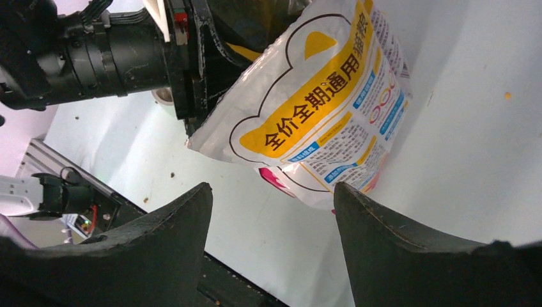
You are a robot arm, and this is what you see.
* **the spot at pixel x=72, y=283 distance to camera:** 2.0 inches
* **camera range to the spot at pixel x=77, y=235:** 25.3 inches
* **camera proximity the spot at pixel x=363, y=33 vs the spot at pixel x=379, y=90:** The spot at pixel x=363, y=33
